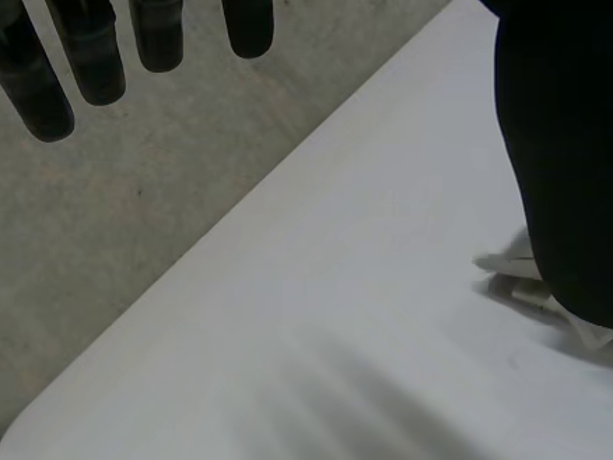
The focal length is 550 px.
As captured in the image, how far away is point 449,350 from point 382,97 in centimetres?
45.4

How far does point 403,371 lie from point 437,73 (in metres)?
0.42

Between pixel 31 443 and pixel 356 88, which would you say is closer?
pixel 31 443

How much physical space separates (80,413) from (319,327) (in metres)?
0.32

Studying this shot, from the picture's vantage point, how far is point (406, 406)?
29.4cm

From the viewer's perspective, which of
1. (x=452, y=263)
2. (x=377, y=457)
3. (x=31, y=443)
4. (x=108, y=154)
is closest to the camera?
(x=377, y=457)

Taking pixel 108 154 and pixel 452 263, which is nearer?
pixel 452 263

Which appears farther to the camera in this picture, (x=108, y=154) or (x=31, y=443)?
(x=108, y=154)

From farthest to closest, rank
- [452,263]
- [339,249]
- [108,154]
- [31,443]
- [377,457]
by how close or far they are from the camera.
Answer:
[108,154] → [31,443] → [339,249] → [452,263] → [377,457]

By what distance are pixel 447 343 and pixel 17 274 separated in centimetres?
54.8

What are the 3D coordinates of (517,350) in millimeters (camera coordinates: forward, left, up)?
(280, -105, -61)

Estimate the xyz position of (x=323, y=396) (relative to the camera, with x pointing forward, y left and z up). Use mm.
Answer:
(338, -11, -104)

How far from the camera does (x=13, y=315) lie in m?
0.65

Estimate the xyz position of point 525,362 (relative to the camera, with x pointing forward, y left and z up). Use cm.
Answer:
(27.2, -10.7, -6.5)

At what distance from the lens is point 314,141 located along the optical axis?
29.24 inches

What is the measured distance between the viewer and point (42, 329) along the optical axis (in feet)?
2.20

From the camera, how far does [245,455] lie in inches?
13.39

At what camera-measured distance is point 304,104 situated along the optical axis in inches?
30.26

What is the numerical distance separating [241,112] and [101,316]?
1.073 feet

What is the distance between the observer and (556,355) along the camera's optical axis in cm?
26.5

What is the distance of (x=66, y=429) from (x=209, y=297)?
0.20 metres

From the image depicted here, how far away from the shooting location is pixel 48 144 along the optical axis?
63.9cm

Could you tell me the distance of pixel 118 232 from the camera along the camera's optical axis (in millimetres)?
691
